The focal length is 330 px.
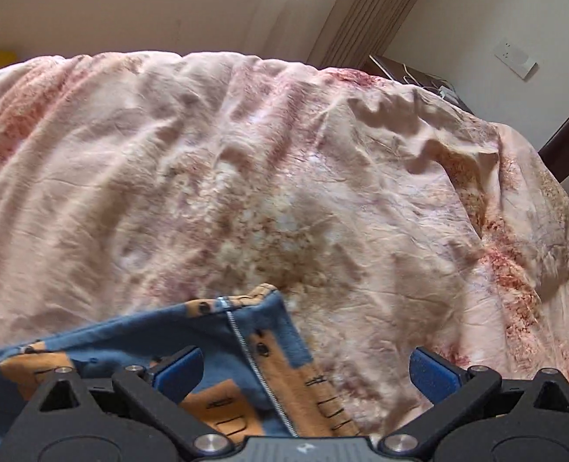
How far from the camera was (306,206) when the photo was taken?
0.759ft

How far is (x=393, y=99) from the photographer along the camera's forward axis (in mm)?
350

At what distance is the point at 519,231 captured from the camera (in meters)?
0.346

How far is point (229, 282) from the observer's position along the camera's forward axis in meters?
0.197

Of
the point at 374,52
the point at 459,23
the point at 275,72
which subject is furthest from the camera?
the point at 374,52

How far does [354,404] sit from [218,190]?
173 millimetres

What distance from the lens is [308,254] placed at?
22.1 centimetres

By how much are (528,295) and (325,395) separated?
0.291 m

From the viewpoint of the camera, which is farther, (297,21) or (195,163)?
(297,21)

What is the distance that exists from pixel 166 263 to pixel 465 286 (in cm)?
24.9

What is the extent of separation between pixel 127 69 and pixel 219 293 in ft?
0.791

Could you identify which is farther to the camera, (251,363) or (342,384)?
(342,384)

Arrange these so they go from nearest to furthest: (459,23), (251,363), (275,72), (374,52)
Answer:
(251,363)
(275,72)
(459,23)
(374,52)

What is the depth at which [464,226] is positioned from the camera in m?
0.288

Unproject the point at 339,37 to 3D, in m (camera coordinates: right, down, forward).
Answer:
(0.226, -0.886, 1.254)

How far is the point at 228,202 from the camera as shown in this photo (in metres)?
0.221

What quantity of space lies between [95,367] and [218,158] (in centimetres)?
17.0

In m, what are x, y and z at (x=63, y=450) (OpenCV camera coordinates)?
(-0.047, 0.042, 0.042)

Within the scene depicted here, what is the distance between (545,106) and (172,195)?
109.9cm

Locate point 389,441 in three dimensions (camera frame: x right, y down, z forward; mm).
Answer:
(21, 42, 52)

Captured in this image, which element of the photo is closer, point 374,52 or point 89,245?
point 89,245

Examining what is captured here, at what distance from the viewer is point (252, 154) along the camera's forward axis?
24.0 centimetres

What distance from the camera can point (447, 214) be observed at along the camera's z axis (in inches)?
11.51
